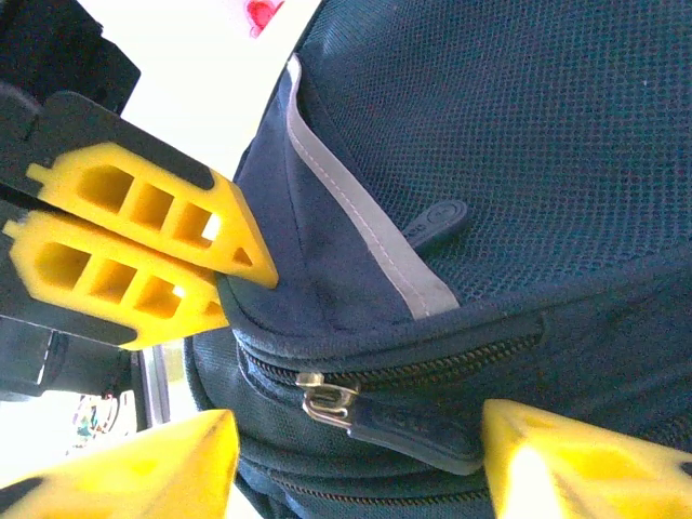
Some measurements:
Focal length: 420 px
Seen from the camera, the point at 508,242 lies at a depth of 10 centimetres.
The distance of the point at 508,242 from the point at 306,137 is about 9 centimetres.
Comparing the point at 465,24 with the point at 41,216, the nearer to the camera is the point at 41,216.
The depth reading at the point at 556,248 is 9 centimetres.
